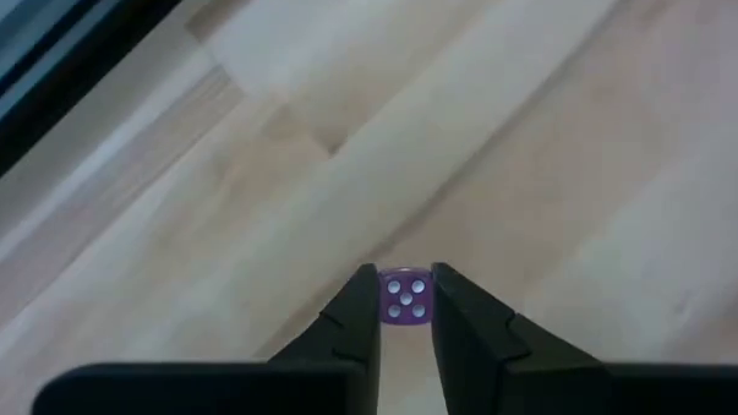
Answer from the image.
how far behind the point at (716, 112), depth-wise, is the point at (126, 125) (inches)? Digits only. 1.1
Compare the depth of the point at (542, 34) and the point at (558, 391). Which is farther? point at (542, 34)
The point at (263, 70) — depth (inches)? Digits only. 6.4
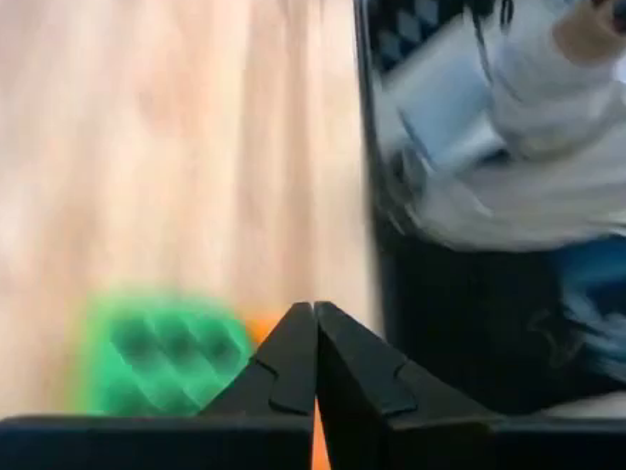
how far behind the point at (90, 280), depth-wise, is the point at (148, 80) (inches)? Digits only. 3.0
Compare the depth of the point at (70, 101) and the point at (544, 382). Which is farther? point at (544, 382)
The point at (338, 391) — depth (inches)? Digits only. 3.1
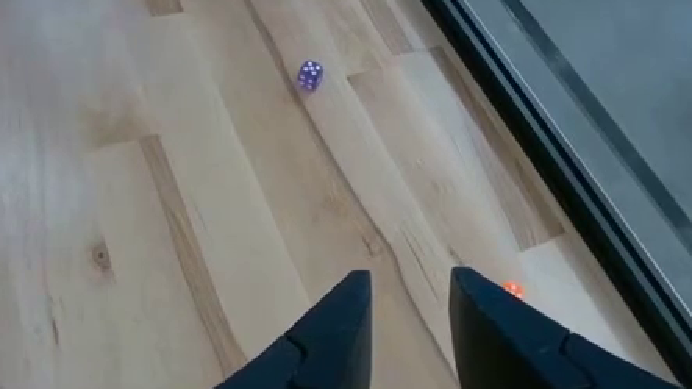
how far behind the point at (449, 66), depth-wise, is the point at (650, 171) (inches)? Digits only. 48.8
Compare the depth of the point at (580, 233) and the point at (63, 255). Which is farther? point at (580, 233)
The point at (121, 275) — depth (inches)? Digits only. 10.4
